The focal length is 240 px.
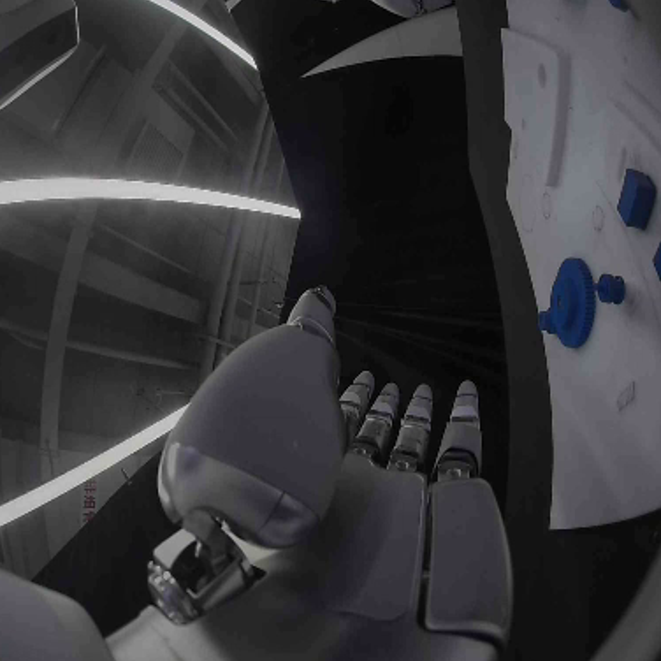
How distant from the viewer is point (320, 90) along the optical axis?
100.5 cm

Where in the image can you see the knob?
[568, 301]

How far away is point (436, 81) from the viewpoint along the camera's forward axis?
2.626 feet

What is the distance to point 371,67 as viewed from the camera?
2.775 feet

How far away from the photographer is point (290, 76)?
0.980 m

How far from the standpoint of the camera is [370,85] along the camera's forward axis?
3.008ft

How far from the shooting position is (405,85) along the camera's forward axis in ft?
2.835

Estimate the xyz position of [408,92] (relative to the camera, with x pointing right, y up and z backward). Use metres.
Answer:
(0.397, 0.879, -0.885)

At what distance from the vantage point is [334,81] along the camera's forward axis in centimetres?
94.8

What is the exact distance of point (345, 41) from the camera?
0.782m
